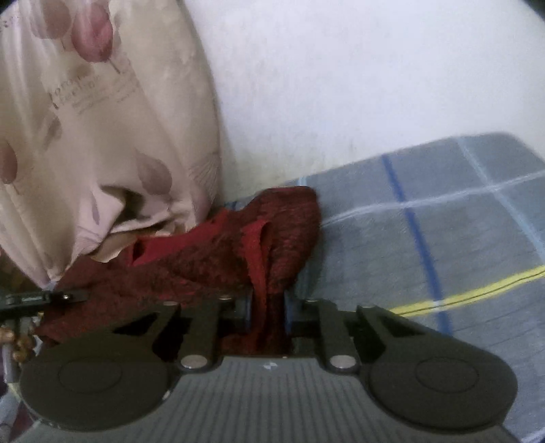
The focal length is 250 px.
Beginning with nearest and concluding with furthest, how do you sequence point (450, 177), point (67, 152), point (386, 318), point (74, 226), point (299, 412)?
point (299, 412)
point (386, 318)
point (450, 177)
point (67, 152)
point (74, 226)

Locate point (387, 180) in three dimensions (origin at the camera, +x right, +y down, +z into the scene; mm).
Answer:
(129, -51, 250)

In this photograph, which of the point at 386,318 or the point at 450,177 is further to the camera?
the point at 450,177

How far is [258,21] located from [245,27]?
0.02m

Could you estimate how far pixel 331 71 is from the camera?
0.25 meters

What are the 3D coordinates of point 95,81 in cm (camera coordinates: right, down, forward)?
(-26.9, -22.7, 27.8)

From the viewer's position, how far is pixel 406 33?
18.7 centimetres

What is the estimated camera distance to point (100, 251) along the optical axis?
47.8 centimetres

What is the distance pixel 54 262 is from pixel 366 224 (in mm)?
732

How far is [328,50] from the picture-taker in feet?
0.76

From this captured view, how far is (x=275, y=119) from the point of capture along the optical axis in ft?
1.00

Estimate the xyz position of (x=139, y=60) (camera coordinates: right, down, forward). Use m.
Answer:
(-0.163, -0.210, 0.239)

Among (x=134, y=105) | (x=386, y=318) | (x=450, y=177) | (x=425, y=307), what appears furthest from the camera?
(x=134, y=105)

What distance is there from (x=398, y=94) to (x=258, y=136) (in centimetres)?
19.0

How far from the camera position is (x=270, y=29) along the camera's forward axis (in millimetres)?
230

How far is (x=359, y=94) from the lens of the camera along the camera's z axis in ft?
0.84

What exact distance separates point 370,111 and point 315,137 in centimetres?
7.9

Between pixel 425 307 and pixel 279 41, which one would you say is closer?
pixel 425 307

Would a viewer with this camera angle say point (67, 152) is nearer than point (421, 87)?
No

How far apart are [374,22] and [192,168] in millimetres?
291

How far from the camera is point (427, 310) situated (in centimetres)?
13.9

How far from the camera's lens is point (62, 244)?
51.3 cm
